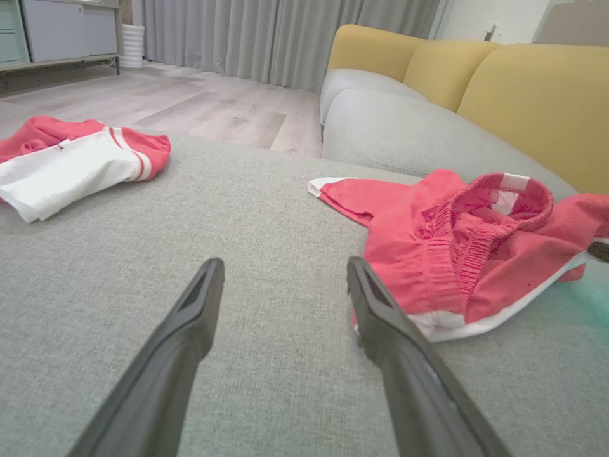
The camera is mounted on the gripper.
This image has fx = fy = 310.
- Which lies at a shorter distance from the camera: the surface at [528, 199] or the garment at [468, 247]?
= garment at [468, 247]
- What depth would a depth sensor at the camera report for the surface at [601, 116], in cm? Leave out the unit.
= 78.6
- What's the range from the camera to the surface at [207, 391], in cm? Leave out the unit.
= 15.4
